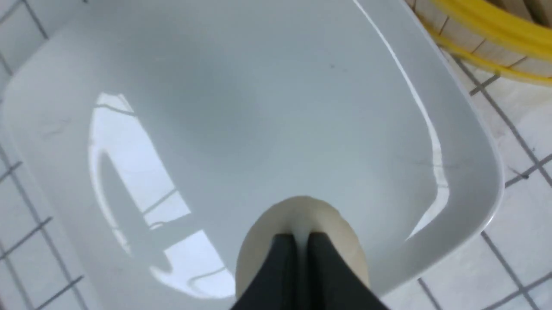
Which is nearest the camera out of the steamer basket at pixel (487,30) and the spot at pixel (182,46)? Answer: The steamer basket at pixel (487,30), I think.
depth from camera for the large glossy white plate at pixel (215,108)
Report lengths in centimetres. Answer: About 23.7 centimetres.
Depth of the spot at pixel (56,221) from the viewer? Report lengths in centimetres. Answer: 26.8 centimetres, roughly.
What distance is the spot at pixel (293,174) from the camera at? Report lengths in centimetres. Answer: 22.3 centimetres.
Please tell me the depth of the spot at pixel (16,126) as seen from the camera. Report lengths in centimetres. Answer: Roughly 26.8 centimetres.
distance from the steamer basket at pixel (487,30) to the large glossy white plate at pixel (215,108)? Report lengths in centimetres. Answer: Close to 14.9 centimetres.
